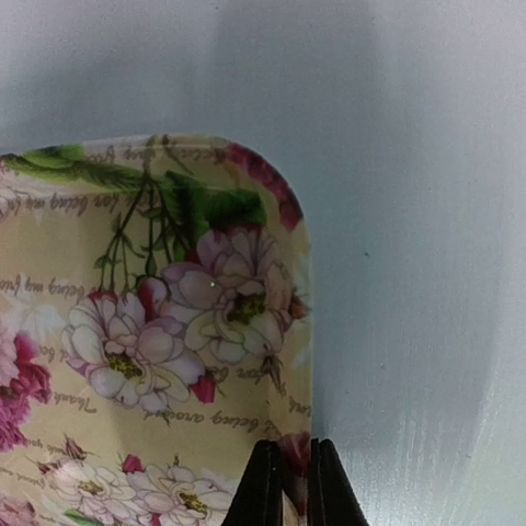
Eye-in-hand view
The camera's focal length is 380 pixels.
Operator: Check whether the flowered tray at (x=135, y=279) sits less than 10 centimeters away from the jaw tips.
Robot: yes
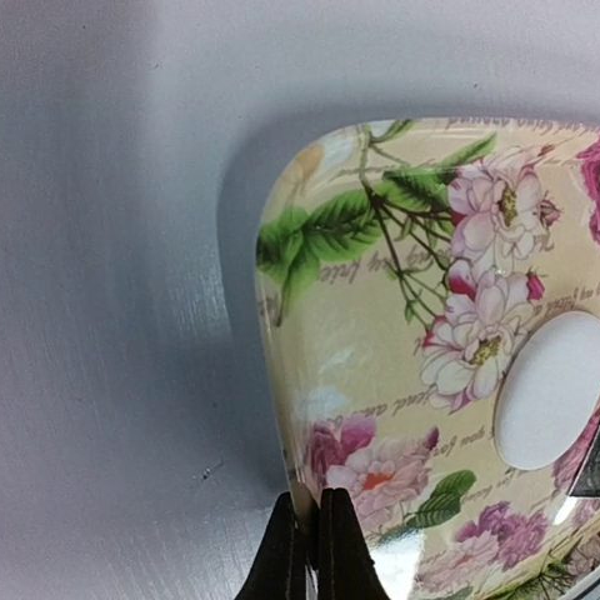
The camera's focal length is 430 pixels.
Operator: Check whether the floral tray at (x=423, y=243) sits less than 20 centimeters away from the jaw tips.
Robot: yes
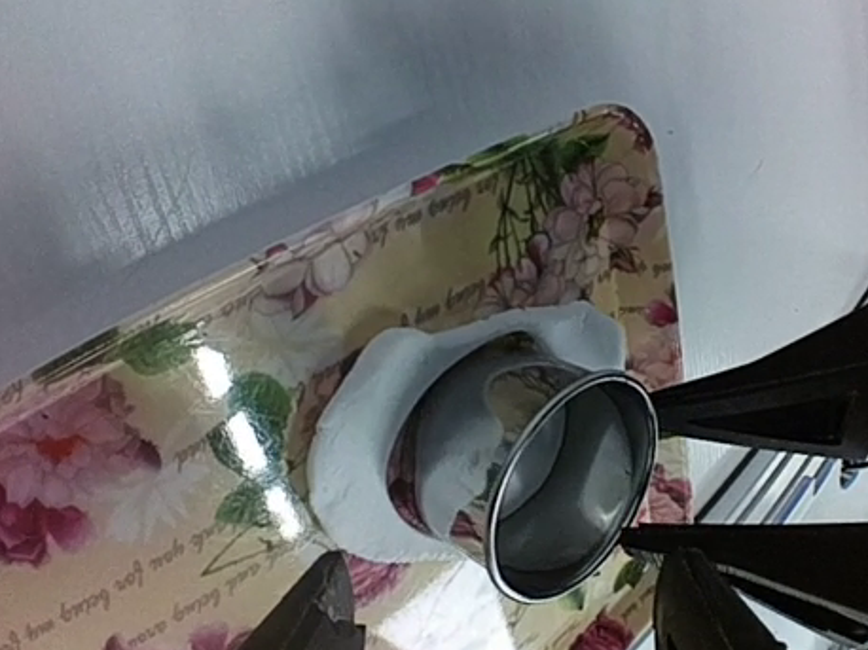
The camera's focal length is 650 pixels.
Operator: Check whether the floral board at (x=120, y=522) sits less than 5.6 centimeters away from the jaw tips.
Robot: no
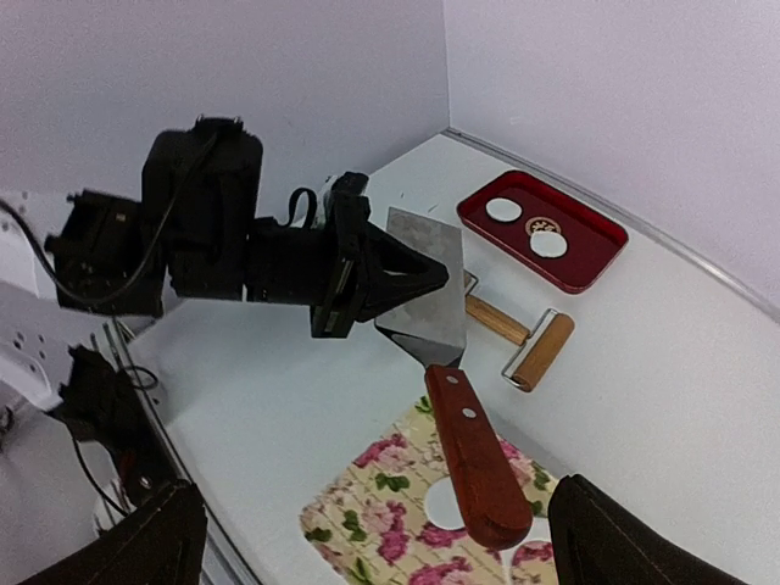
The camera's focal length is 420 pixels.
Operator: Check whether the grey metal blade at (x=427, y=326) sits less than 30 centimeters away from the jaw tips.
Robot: yes
